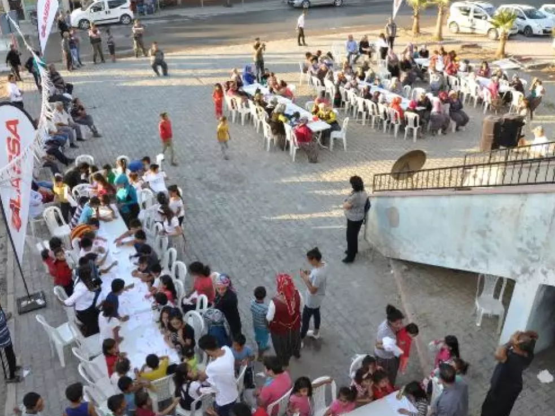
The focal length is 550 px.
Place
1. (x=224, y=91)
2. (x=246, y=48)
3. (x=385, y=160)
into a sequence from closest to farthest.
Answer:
(x=385, y=160) → (x=224, y=91) → (x=246, y=48)

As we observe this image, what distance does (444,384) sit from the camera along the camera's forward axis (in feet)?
18.8

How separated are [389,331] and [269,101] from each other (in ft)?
32.6

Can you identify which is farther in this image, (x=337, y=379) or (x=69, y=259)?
(x=69, y=259)

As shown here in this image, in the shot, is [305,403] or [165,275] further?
[165,275]

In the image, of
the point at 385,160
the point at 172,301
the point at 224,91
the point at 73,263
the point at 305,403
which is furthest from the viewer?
the point at 224,91

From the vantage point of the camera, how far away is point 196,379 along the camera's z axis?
6.23 m

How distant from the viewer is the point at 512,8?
26.1 meters

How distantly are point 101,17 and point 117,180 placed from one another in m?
21.2

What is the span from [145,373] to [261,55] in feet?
48.4

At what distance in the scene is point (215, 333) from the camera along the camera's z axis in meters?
6.76

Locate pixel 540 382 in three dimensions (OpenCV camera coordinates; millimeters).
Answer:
(3525, 2343, 7276)

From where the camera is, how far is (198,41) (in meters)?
25.7

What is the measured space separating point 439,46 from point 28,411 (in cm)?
2268

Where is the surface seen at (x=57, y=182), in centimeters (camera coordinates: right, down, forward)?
(-420, -49, 1067)

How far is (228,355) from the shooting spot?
587 centimetres

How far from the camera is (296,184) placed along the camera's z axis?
1295cm

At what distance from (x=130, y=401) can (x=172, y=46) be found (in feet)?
70.2

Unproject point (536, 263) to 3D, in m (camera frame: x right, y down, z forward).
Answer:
(3.33, 0.72, 6.96)

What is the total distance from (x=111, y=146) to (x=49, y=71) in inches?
153

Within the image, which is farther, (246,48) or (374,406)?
(246,48)

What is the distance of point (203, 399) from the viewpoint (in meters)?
6.29

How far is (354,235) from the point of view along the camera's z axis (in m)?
9.91
